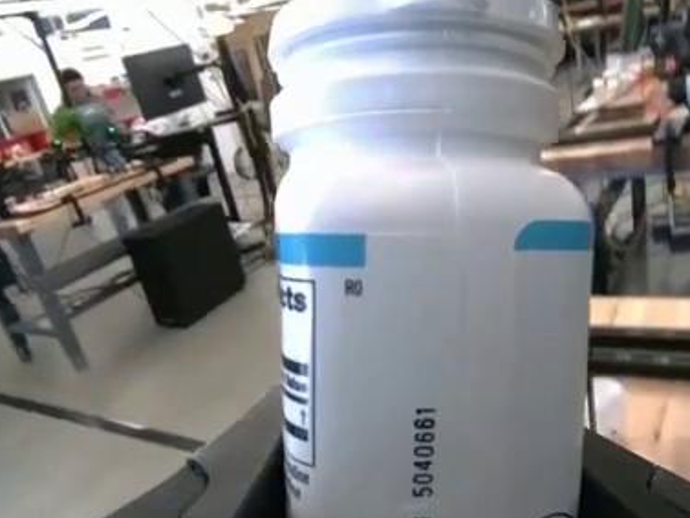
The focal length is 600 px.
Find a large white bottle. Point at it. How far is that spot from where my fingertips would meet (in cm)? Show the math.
Where the fingertips would meet: at (411, 419), depth: about 11.0 cm
Large white bottle: at (429, 312), depth: about 6.5 cm
Ahead = object depth - fingertip depth = 6.5 - 11.0 = -4.5 cm
Right of the fingertips: about -0.2 cm
Down from the fingertips: about -1.9 cm
Total distance = sqrt(ahead^2 + right^2 + down^2) = sqrt((-4.5)^2 + (-0.2)^2 + (-1.9)^2) = 4.9 cm
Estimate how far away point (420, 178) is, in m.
0.065
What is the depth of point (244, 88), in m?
4.772
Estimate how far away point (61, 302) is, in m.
3.358
